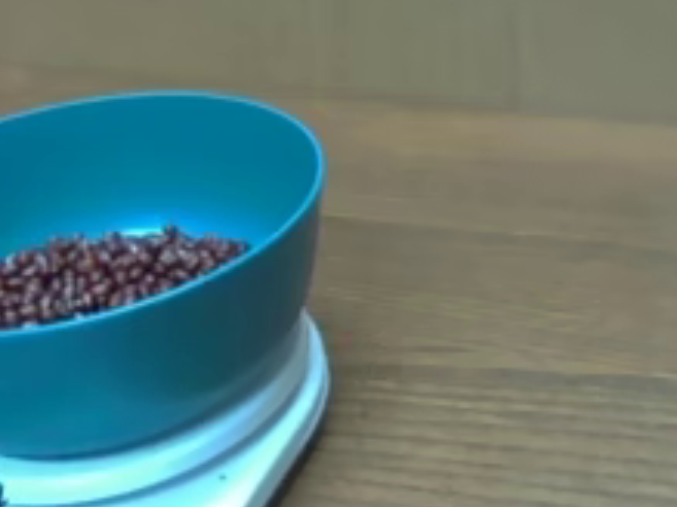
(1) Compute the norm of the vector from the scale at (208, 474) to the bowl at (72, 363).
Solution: Somewhere around 2.9 inches.
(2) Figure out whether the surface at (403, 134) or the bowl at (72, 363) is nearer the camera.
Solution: The bowl at (72, 363), I think.
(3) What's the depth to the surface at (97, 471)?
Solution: I'd say 13.1 inches.
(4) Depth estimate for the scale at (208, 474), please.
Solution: Estimated at 13.7 inches.
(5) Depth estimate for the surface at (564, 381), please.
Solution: Approximately 15.8 inches.
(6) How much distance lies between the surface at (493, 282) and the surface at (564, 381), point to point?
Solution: It's about 3.1 inches.
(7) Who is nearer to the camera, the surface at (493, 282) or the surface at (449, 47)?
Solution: Should be the surface at (493, 282).
